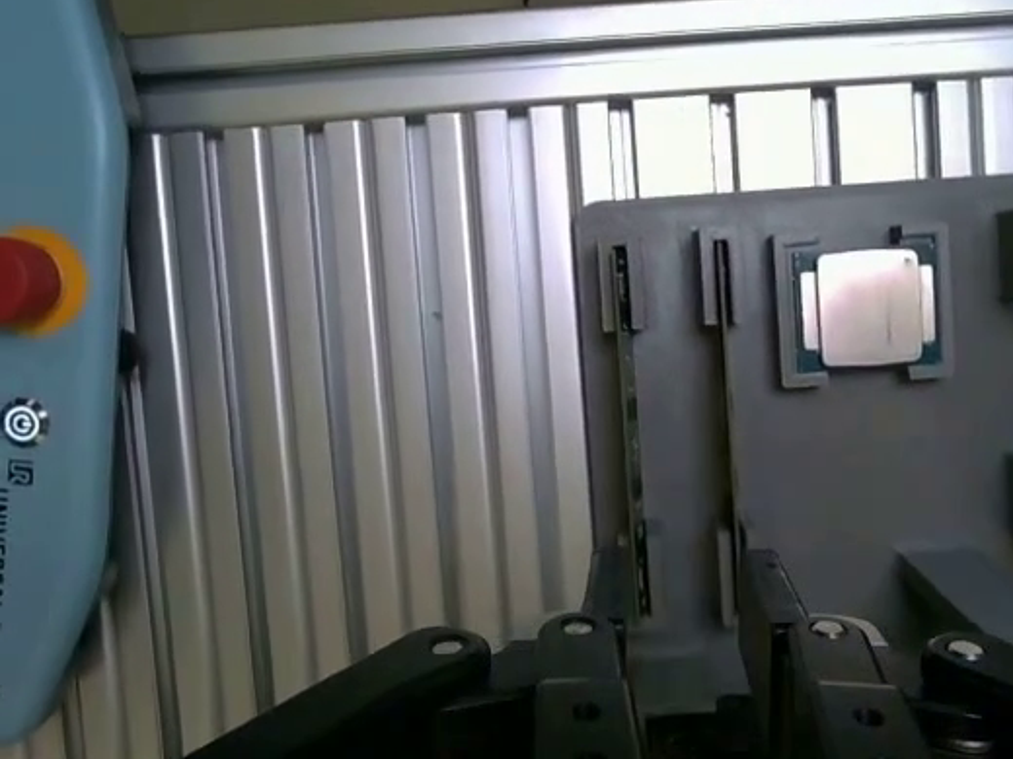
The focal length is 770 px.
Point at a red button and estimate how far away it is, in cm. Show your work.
Location: (41, 273)
Edge pixels: (30, 244), (30, 322)
Size in pixels = 322 - 244 = 78 px
Physical size ≈ 2.6 cm
Distance = focal length × physical size / size in pixels = 770 × 2.6 / 78 = 25.7 cm
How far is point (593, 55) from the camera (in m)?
0.305
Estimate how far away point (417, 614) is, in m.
0.309
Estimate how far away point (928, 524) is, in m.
0.298
